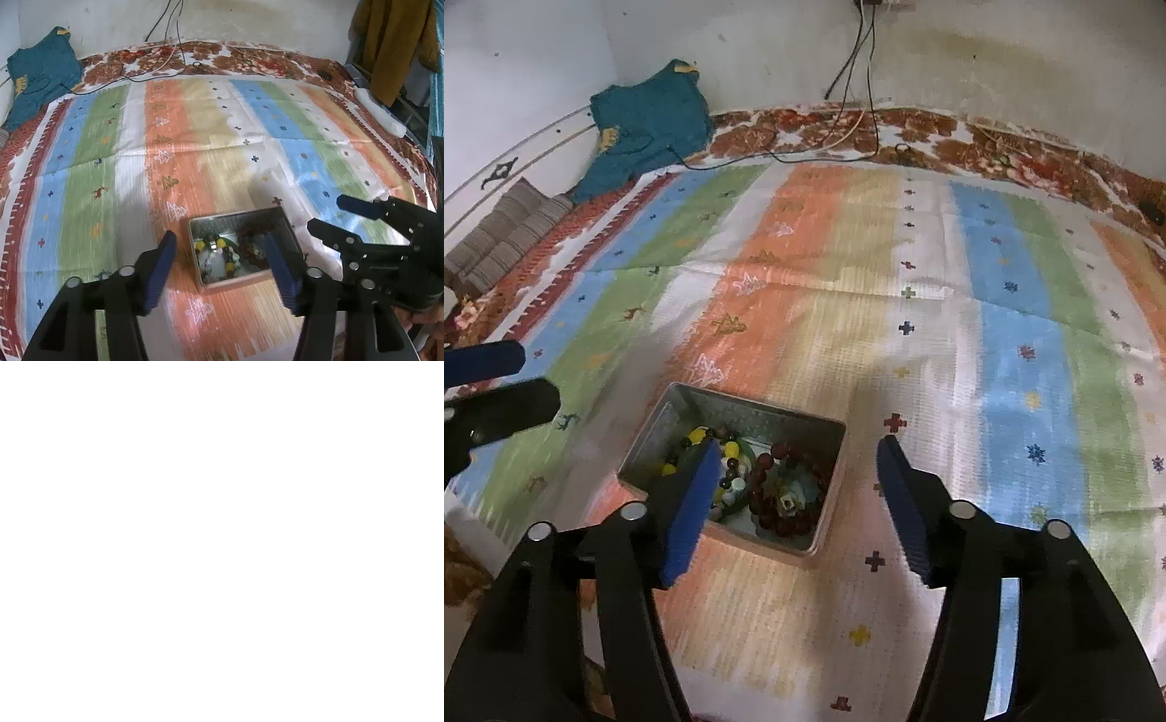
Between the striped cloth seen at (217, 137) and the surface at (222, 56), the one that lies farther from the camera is the surface at (222, 56).
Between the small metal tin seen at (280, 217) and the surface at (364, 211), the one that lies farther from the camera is the small metal tin seen at (280, 217).
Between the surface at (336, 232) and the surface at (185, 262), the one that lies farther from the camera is the surface at (185, 262).
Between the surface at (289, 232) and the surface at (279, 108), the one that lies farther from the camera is the surface at (279, 108).
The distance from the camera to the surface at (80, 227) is twenty-six centimetres.
